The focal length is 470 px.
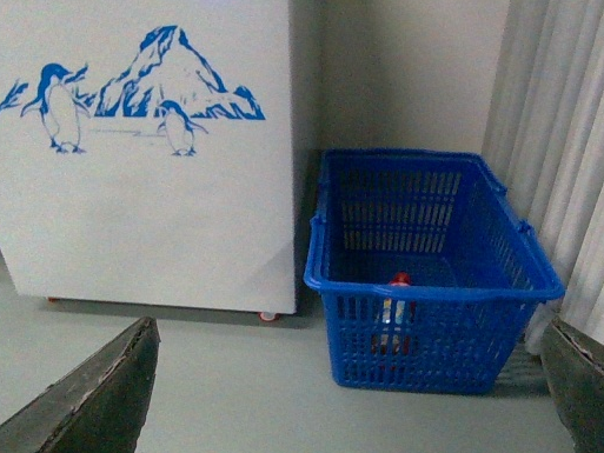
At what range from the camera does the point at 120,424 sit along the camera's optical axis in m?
0.09

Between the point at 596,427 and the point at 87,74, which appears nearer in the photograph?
the point at 596,427

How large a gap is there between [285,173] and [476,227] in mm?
404

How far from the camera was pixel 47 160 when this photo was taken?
712 mm

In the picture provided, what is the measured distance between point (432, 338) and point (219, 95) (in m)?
0.46

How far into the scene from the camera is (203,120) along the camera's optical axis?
0.66 metres

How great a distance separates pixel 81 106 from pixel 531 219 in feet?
2.46

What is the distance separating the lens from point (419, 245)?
102.7 cm

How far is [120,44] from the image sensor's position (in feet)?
2.00

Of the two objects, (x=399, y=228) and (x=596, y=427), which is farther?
(x=399, y=228)

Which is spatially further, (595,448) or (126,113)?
(126,113)

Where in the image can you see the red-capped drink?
(399, 282)

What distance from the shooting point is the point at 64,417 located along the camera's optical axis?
71 millimetres

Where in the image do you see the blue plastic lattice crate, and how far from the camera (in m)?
(460, 348), 0.698 m

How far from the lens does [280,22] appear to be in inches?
23.07

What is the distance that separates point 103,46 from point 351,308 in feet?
1.61

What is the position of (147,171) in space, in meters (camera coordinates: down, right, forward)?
(-0.083, -0.232, 0.709)

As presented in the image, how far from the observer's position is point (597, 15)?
0.62 m

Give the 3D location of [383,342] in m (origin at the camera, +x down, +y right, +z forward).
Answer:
(0.181, 0.126, 0.724)
